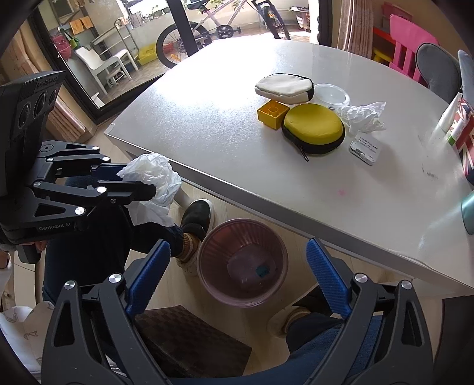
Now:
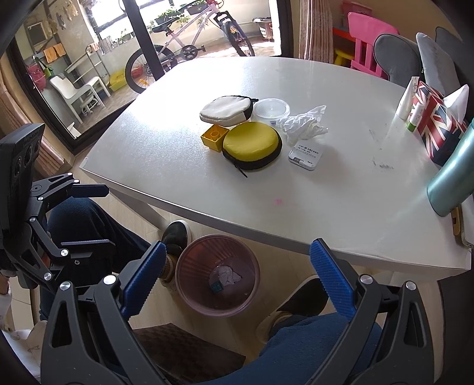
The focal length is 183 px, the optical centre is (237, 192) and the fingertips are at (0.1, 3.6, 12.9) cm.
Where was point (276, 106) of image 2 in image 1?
[335, 93]
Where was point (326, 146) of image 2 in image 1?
[383, 143]
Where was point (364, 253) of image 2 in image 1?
[408, 257]
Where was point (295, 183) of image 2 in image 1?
[356, 174]
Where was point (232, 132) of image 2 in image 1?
[294, 111]
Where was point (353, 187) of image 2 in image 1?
[406, 189]
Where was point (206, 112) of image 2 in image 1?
[263, 85]
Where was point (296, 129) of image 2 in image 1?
[359, 120]
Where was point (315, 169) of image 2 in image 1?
[374, 164]
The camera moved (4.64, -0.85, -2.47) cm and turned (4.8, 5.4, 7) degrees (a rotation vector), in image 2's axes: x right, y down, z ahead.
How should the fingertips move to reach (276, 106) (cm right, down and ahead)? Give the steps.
Same point in image 1: (335, 93)
Lens distortion: too large to triangulate
Depth ≈ 27.1 cm
Right of the camera ≈ 6.4 cm
Down from the camera ≈ -14.0 cm
From the fingertips = (right, down, depth) − fingertips = (6.4, -14.0, 27.1) − (0.1, 3.6, 12.9) = (6.3, -17.6, 14.2) cm
Would the fingertips close on that exact spot? no
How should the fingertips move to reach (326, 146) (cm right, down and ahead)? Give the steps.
Same point in image 1: (383, 143)
Lens distortion: too large to triangulate
Depth ≈ 23.7 cm
Right of the camera ≈ 13.0 cm
Down from the camera ≈ -6.6 cm
From the fingertips = (right, down, depth) − fingertips = (13.0, -6.6, 23.7) − (0.1, 3.6, 12.9) = (12.9, -10.2, 10.8) cm
Would the fingertips close on that exact spot? no
